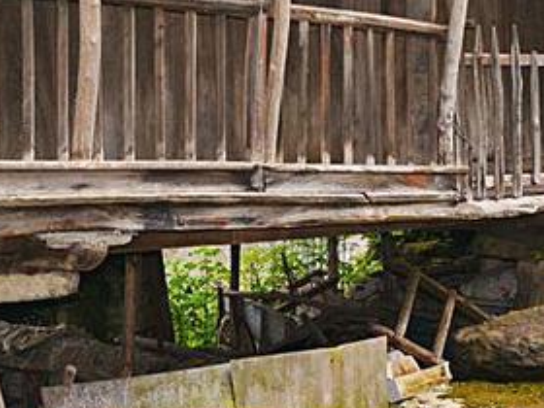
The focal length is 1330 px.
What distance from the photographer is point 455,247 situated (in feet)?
38.8

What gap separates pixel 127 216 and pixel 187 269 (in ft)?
30.3

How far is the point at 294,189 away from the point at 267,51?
0.70 metres

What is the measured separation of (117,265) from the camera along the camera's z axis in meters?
10.4

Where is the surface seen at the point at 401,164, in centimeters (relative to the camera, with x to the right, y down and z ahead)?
(71, -22, 722)

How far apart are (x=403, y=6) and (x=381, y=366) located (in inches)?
81.5

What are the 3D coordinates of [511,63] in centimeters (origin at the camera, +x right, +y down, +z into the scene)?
(145, -85, 789)

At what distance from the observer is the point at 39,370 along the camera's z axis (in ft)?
26.1

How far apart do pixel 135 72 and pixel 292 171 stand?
37.6 inches

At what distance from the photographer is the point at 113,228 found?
20.2ft

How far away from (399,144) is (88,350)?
2.42m

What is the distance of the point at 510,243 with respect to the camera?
916cm

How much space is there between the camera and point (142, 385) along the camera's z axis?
7.14 meters

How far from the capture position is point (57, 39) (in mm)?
6074

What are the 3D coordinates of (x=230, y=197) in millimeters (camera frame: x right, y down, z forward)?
(-199, -34, 6435)

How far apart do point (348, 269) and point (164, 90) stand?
697cm

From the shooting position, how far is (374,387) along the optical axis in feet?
24.9

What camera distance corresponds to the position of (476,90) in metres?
7.70
